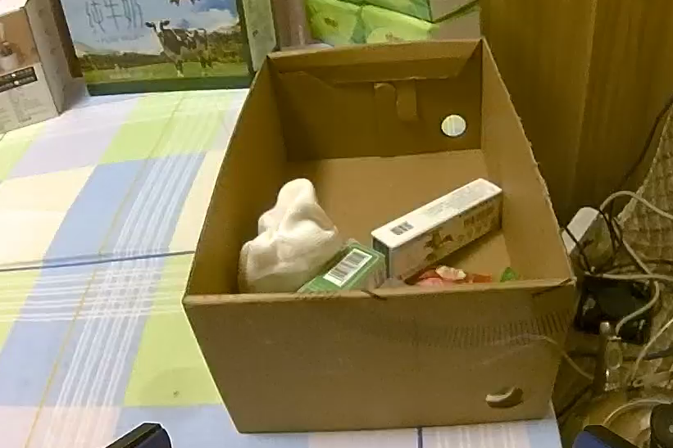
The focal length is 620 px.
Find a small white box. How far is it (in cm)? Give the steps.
Pixel: (425, 236)
Edges: (429, 202), (454, 251)
Size in the image = sqrt((454 - 429)^2 + (251 - 202)^2) = 55 px
Real size ≈ 4.6 cm
Distance from the camera = focal length * real size / size in the image = 620 * 4.6 / 55 = 51.9 cm
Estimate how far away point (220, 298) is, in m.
0.329
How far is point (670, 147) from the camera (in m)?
0.902
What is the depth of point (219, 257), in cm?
39.9
